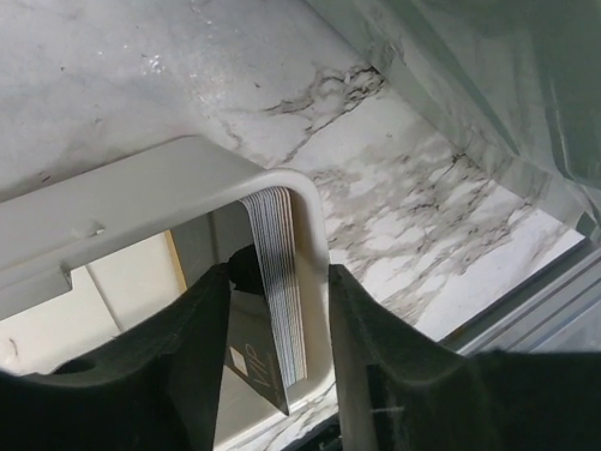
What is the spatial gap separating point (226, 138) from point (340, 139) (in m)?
0.055

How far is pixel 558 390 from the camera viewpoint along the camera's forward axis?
3.2cm

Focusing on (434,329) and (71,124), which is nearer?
(71,124)

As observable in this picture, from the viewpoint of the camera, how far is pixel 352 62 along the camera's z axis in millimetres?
196

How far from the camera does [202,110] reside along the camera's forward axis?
173 mm

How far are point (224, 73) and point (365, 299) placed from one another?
0.103 metres

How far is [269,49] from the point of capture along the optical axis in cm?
17.5

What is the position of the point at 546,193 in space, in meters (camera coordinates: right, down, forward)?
(0.156, -0.020, 0.297)

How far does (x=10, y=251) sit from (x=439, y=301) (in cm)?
25.8

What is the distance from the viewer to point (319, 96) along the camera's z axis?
0.639ft

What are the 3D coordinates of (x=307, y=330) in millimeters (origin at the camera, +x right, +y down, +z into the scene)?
(3, 37, 168)

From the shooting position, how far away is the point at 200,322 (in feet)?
0.321

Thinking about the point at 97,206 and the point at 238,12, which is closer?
the point at 97,206

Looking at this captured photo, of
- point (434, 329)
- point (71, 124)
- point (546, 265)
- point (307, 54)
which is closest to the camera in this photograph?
point (71, 124)

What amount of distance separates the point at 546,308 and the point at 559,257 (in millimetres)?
51

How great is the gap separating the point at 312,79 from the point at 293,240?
78mm

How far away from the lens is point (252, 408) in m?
0.176

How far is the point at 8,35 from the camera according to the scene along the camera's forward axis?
0.134 m

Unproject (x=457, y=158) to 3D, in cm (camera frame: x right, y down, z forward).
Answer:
(8.6, -3.6, 25.6)

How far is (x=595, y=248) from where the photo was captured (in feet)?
1.273

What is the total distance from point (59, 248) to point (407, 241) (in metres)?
0.194

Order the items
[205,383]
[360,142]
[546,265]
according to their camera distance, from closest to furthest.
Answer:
[205,383] → [360,142] → [546,265]

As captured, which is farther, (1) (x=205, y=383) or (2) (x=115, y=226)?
(2) (x=115, y=226)
